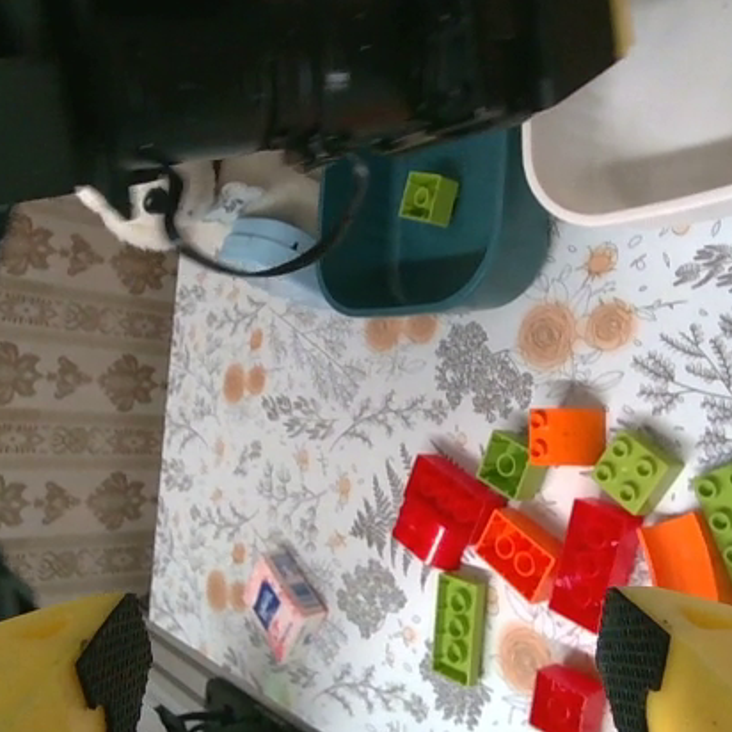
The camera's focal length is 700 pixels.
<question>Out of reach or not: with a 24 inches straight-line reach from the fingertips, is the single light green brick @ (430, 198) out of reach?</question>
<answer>No.</answer>
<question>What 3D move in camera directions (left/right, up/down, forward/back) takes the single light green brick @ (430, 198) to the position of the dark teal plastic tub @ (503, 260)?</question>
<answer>1.3 inches to the right, 2.2 inches down, 3.5 inches back.</answer>
